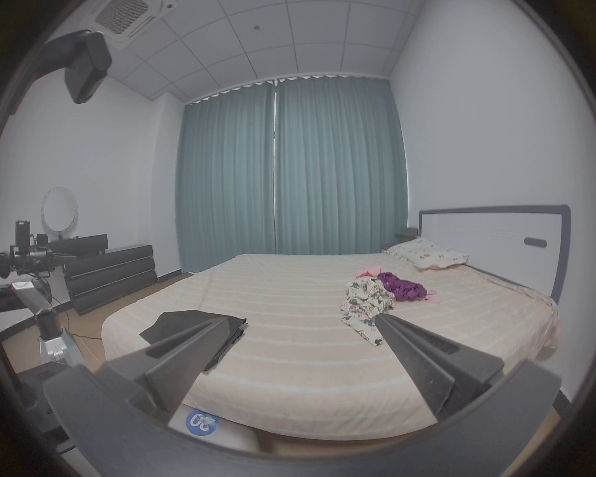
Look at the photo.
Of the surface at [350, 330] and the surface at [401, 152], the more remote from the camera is the surface at [401, 152].
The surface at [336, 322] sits 0.52 m from the camera.
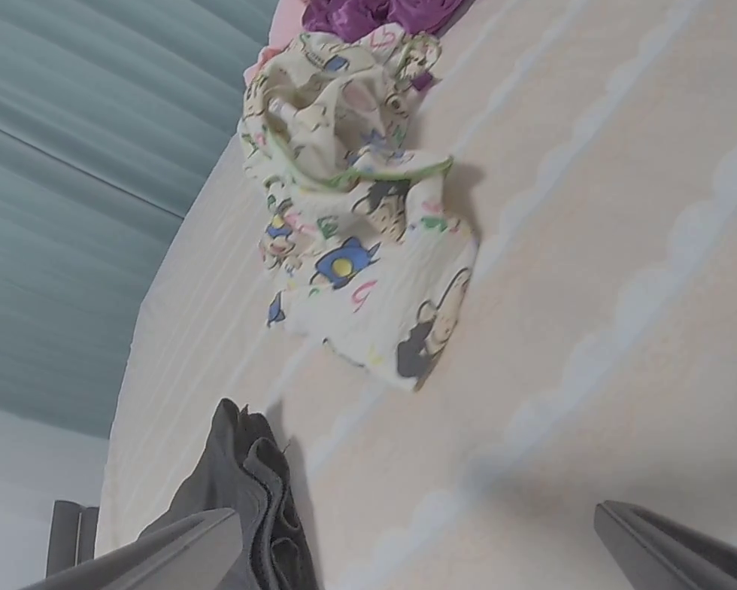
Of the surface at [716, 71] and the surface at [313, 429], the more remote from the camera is the surface at [313, 429].
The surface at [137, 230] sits 1.62 m from the camera.
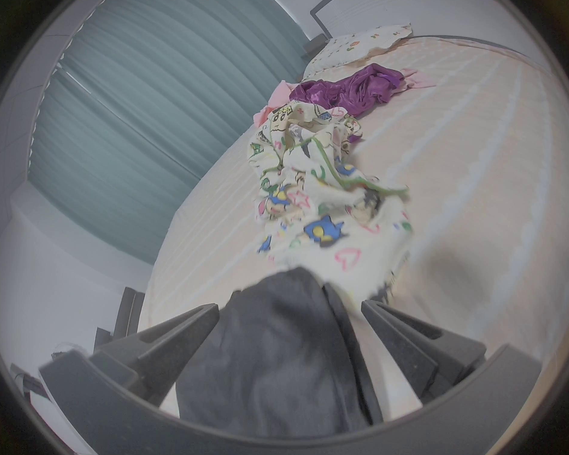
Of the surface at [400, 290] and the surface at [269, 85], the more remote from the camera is the surface at [269, 85].
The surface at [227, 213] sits 0.38 m from the camera.
